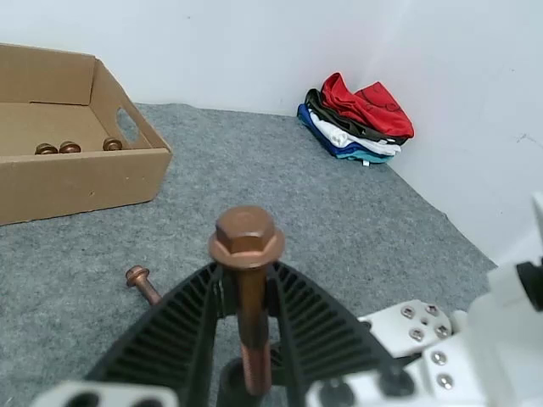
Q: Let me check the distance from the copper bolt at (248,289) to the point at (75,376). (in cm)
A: ~20.1 cm
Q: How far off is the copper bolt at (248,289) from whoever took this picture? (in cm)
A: ~12.1 cm
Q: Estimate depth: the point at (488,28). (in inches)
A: ~24.5 in
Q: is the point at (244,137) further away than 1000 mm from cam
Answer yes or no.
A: No
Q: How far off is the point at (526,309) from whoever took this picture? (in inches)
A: ~5.1 in
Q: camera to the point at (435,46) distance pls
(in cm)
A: ~69.2 cm
